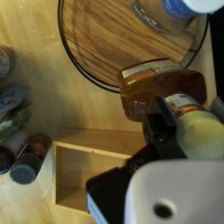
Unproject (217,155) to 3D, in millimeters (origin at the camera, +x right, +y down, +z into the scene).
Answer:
(66, 27, 141)

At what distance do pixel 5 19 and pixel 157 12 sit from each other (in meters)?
0.277

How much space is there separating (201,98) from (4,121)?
26.6cm

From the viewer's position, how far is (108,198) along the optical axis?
0.319ft

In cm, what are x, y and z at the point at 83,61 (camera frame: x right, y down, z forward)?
(-4.9, -8.8, 37.9)

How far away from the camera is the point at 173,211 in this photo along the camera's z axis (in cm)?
7.2

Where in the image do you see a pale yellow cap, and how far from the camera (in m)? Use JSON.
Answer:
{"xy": [203, 136], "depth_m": 0.136}

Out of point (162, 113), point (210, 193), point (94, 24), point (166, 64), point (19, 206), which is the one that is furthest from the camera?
point (19, 206)

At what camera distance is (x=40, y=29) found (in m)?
0.383

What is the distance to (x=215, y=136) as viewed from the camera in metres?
0.138

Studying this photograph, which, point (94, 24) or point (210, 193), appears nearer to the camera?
point (210, 193)

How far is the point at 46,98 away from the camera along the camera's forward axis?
0.425 meters

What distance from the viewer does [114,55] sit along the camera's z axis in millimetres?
380

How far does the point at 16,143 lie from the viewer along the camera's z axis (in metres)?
0.380

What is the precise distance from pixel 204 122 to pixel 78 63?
0.943ft

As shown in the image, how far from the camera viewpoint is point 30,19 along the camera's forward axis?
377 millimetres

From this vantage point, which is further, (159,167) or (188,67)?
(188,67)

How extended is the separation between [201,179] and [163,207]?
0.063 ft
